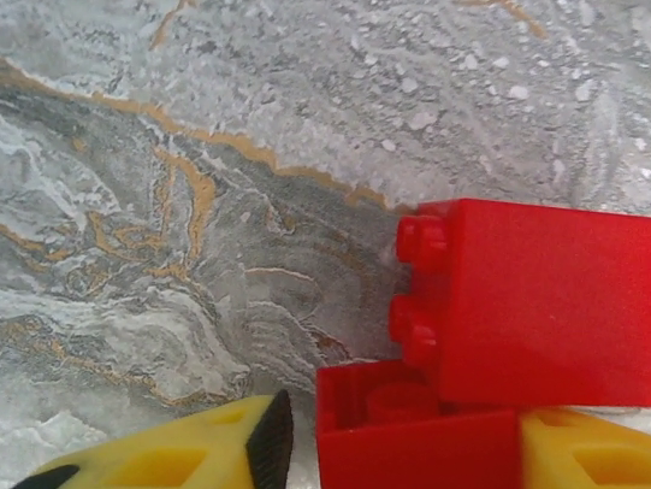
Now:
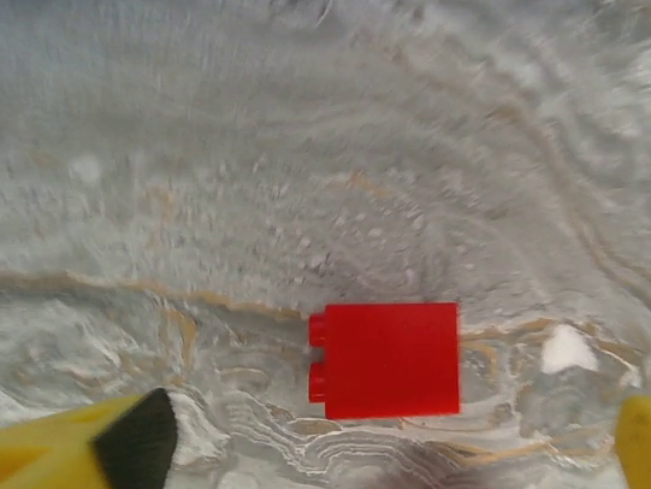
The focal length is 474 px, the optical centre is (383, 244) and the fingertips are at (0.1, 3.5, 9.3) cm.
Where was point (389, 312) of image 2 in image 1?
[568, 224]
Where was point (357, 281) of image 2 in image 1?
[480, 164]
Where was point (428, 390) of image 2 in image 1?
[615, 366]
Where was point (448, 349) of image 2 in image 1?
out of view
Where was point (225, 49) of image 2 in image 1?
out of view
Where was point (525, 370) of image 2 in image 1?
out of view
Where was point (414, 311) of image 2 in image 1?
[611, 228]
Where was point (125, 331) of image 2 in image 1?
[100, 178]
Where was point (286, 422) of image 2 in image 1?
[338, 360]
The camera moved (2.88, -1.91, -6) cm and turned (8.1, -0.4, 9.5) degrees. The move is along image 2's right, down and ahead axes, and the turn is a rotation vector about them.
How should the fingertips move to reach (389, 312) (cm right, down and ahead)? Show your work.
Match in image 1: (568, 224)
Lens distortion: small
Without the rotation = (568, 224) rotated by (-8.1, 0.4, -9.5) degrees = (571, 260)
Parallax in x = 571 − 389 = 182 px
Pixels from centre = 571 − 383 = 188 px
Depth = (focal length × move right − pixels from centre × move ahead) / parallax = (474 × 2.88 − 188 × (-6)) / 182 = (1365.12 − (-1128)) / 182 = 2493.12 / 182 = 13.7 cm
Right of the camera = (x − centre x) × depth / focal length = (389 − 383) × 13.7 / 474 = 0.2 cm
Down from the camera = (y − centre y) × depth / focal length = (312 − 244) × 13.7 / 474 = 2.0 cm
Offset = (right, down, depth) − fingertips = (0.2, 2.0, 13.7) − (0.1, 3.5, 9.3) = (0.1, -1.5, 4.4) cm
Would closing now pinch that exact spot? no
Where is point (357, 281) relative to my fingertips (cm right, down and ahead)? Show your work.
Match in image 1: (480, 164)
Lens distortion: small
Without the rotation = (480, 164) rotated by (-8.1, 0.4, -9.5) degrees = (473, 217)
Parallax in x = 473 − 357 = 116 px
Pixels from centre = 473 − 383 = 90 px
Depth = (focal length × move right − pixels from centre × move ahead) / parallax = (474 × 2.88 − 90 × (-6)) / 116 = (1365.12 − (-540)) / 116 = 1905.12 / 116 = 16.4 cm
Right of the camera = (x − centre x) × depth / focal length = (357 − 383) × 16.4 / 474 = -0.9 cm
Down from the camera = (y − centre y) × depth / focal length = (281 − 244) × 16.4 / 474 = 1.3 cm
Offset = (right, down, depth) − fingertips = (-0.9, 1.3, 16.4) − (0.1, 3.5, 9.3) = (-1.0, -2.2, 7.1) cm
Would closing now pinch that exact spot? no
